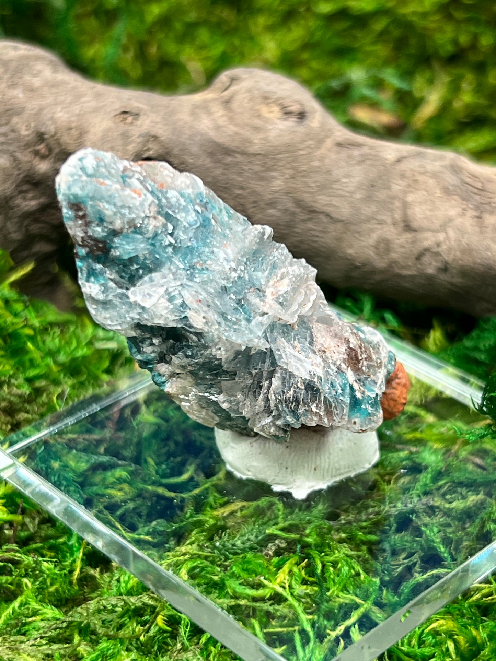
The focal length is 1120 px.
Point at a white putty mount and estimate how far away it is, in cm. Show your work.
Location: (299, 457)
Edge pixels: (224, 459), (378, 456)
Size in pixels = √((378 - 224)² + (459 - 456)²) = 154 px
Actual size ≈ 1.2 cm
Depth = focal length × actual size / size in pixels = 1120 × 1.2 / 154 = 8.7 cm
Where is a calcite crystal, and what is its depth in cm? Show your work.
Location: (215, 302)
Edge pixels: (59, 175), (373, 429)
Size in pixels = √((373 - 59)² + (429 - 175)²) = 404 px
Actual size ≈ 2.7 cm
Depth = focal length × actual size / size in pixels = 1120 × 2.7 / 404 = 7.5 cm
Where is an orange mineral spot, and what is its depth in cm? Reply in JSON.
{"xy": [395, 392], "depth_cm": 8.2}
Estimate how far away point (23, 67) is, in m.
0.103
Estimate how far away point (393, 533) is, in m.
0.081
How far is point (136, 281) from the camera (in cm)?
7.4
